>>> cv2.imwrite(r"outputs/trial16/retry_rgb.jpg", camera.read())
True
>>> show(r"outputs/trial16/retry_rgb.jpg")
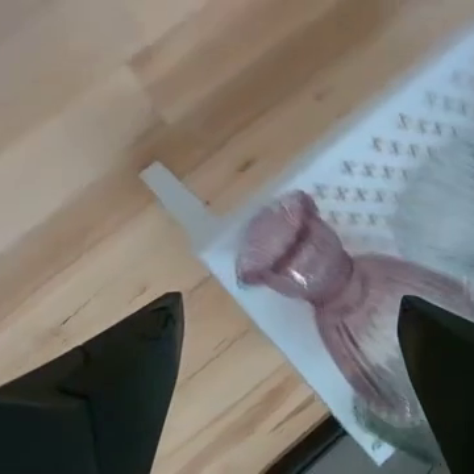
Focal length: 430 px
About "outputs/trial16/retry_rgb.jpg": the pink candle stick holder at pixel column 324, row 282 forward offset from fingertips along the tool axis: 2.2 in.
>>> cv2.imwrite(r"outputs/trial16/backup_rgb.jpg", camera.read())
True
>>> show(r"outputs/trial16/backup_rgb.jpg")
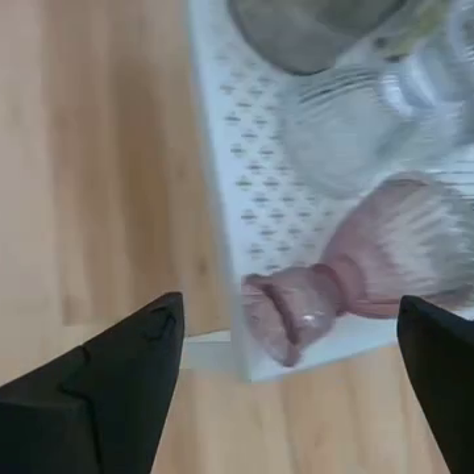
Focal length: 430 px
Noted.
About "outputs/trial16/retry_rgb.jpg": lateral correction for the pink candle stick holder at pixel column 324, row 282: 0.7 in to the right.
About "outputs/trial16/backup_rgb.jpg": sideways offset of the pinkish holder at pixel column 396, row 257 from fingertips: 1.8 in to the right.
